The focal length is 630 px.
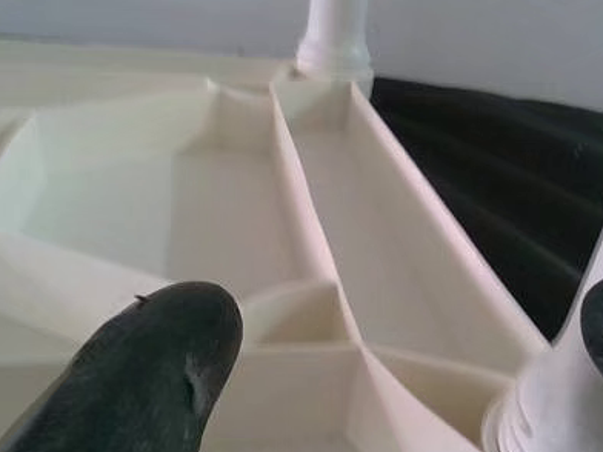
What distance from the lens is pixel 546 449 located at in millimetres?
104

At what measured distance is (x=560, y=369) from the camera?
102 millimetres

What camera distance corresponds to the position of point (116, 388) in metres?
0.069

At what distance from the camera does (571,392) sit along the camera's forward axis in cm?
9.9

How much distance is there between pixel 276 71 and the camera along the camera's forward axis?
37.5 cm

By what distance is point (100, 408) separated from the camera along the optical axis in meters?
0.066

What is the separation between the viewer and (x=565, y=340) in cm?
10.5
